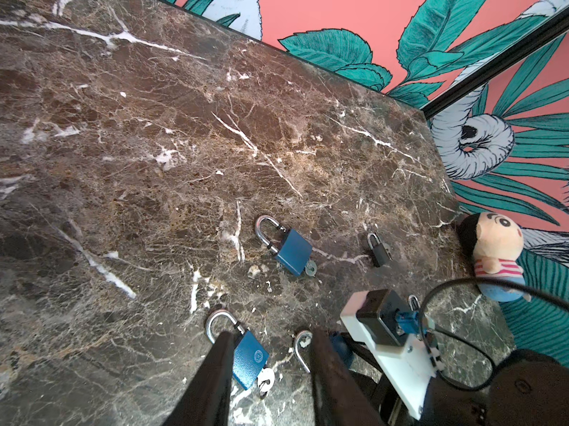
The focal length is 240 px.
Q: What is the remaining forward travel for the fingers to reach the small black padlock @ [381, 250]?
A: 256mm
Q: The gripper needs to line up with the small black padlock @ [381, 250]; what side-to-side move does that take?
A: right by 189mm
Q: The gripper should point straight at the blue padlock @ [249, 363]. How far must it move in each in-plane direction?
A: left by 16mm, down by 147mm
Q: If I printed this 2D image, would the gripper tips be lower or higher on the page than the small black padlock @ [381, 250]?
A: lower
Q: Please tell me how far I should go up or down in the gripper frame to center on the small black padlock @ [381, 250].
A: down by 150mm
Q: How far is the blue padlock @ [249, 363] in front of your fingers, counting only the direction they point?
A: 84mm
